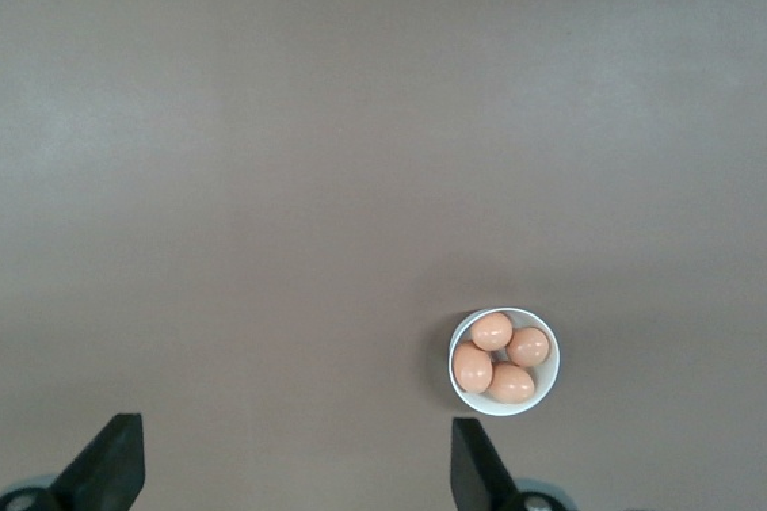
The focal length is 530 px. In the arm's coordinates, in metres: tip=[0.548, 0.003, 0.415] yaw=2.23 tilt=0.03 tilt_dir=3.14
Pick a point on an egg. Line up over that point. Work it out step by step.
Egg: pixel (473, 365)
Where the gripper would land: (315, 258)
Gap right in the picture ≈ 0.164 m
Gap up in the picture ≈ -0.110 m
Picture right, in the arm's axes = (cos(yaw), sin(yaw)) = (cos(2.23), sin(2.23)) = (-0.612, 0.790)
Picture up, in the arm's axes = (-sin(yaw), cos(yaw)) = (-0.790, -0.612)
Move = gap right × picture right + gap up × picture up = 0.164 × (-0.612, 0.790) + (-0.110) × (-0.790, -0.612) = (-0.013, 0.197) m
New position = tip + move = (0.548, 0.003) + (-0.013, 0.197) = (0.535, 0.200) m
Length of the move = √((-0.013)² + 0.197²) = 0.197 m
Already lined up (within 0.02 m)? 0.197 ≥ 0.02, so no
